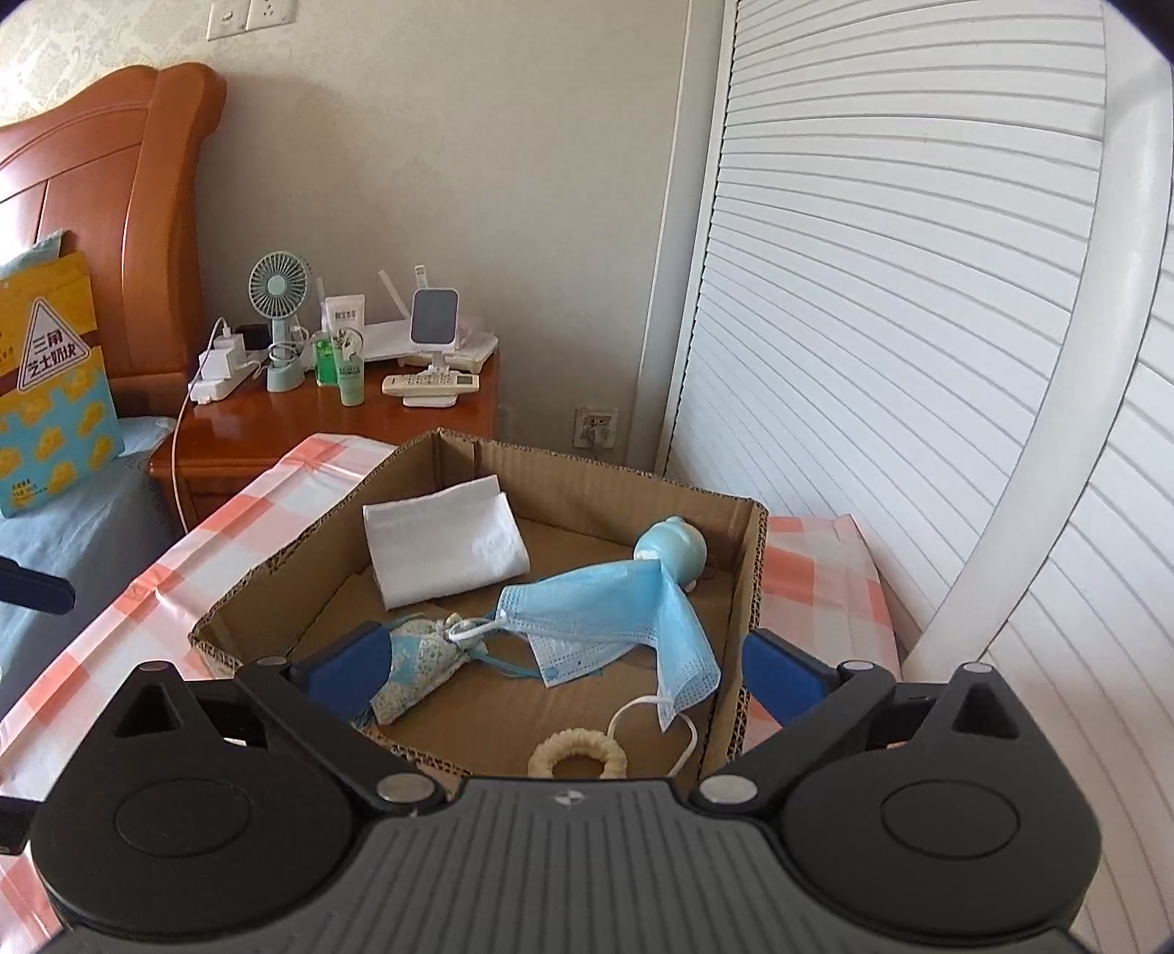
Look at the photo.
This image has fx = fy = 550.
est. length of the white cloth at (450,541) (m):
0.097
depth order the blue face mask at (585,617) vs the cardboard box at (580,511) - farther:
cardboard box
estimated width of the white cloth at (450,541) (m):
0.065
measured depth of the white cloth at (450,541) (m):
0.349
